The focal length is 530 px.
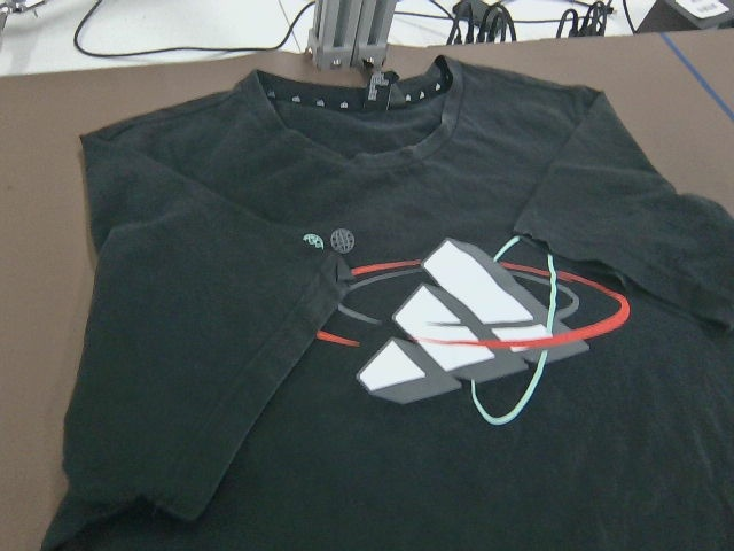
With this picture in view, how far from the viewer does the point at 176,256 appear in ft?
1.17

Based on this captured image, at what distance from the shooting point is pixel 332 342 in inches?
13.76

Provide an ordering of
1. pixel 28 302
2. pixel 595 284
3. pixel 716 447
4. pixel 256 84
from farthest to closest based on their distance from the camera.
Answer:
pixel 256 84 > pixel 595 284 > pixel 716 447 > pixel 28 302

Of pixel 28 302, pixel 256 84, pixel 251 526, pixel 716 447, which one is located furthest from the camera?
pixel 256 84

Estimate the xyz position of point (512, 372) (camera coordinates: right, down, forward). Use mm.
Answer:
(98, 64, 364)

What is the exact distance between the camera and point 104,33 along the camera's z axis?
61.1cm

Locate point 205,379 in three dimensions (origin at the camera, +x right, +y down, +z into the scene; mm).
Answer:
(-97, 60, 320)

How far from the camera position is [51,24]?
0.60 m

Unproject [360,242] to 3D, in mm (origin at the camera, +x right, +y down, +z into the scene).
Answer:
(-5, -26, 395)

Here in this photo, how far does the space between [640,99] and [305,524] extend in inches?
20.52

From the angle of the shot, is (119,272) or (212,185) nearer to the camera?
(119,272)

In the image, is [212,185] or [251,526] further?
[212,185]

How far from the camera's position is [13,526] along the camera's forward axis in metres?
0.27

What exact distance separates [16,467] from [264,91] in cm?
31.9

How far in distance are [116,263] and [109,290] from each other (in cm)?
2.0

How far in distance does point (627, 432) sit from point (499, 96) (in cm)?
31.9

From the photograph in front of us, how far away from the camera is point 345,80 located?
0.48 metres

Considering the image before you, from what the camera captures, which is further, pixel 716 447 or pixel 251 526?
pixel 716 447

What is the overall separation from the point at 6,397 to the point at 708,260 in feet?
1.64

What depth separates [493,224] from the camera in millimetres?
429

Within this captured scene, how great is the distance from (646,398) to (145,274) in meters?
0.35

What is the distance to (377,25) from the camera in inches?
17.50

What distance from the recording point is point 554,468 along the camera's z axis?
1.090 ft
